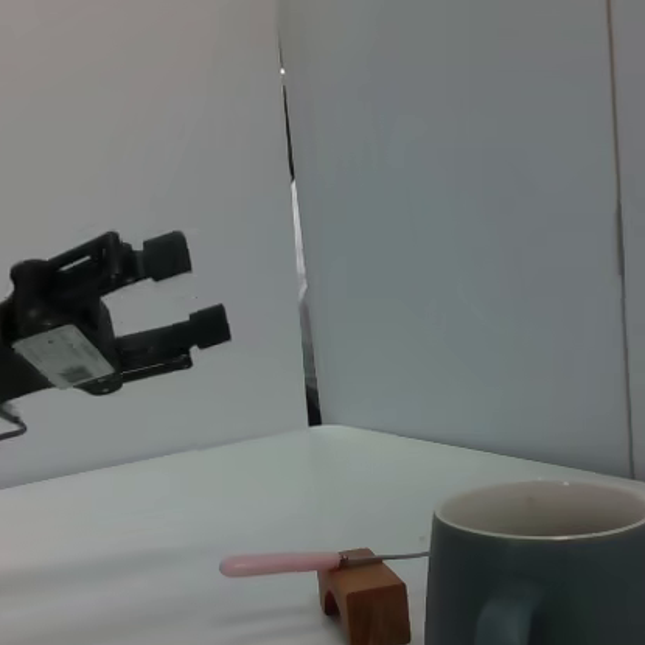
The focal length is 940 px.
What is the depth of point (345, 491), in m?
0.753
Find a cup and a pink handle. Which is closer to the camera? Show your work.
Cup: pixel (554, 628), depth ≈ 29.9 cm
Pink handle: pixel (243, 566), depth ≈ 46.0 cm
Comparison: 29.9 < 46.0
Closer: cup
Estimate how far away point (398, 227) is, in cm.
90.1
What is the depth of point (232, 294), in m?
0.998
